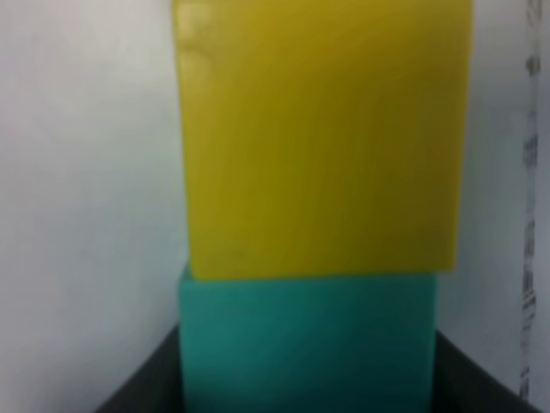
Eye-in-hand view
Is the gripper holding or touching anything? No gripper fingers can be clearly made out, so I can't tell whether it is holding or touching anything.
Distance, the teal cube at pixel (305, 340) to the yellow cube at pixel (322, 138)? Roughly 3.4 cm
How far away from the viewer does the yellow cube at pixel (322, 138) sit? Roughly 7.8 cm
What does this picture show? It is a blurry close-up of a yellow block and a teal block, one right against the other, over a pale surface with a broken dark line on the right.
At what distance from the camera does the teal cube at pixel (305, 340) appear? Roughly 8.8 cm
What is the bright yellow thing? It looks like a plain toy block or cube.
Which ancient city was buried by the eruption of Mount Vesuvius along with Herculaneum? Pompeii was buried along with Herculaneum in AD 79.
